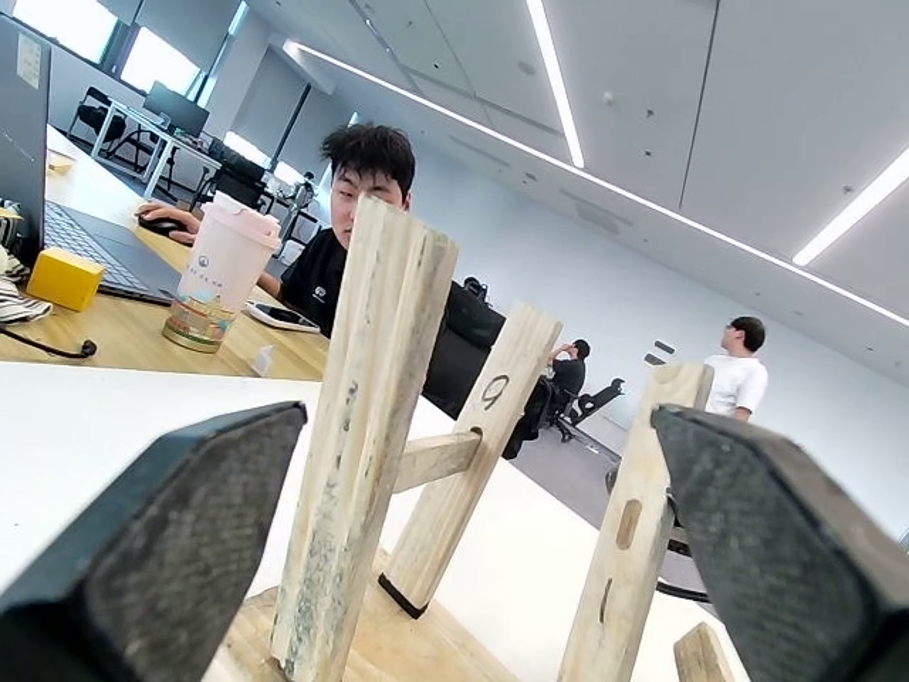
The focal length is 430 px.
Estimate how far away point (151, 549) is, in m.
0.053
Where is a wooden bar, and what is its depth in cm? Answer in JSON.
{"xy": [459, 448], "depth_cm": 25.5}
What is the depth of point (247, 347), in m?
0.621
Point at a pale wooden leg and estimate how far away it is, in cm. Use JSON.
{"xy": [436, 540], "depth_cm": 28.8}
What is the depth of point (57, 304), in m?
0.448
